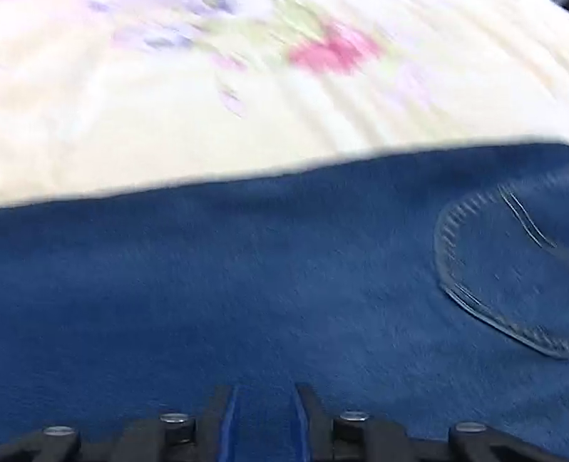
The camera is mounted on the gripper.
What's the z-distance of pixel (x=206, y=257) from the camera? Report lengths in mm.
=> 281 millimeters
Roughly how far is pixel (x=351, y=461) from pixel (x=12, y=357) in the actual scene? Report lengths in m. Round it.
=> 0.19 meters
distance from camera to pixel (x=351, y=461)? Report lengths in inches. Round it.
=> 4 inches
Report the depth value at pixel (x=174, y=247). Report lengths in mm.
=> 283 millimeters
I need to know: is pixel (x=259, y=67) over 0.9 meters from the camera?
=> no
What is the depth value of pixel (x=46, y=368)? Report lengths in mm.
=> 219 millimeters
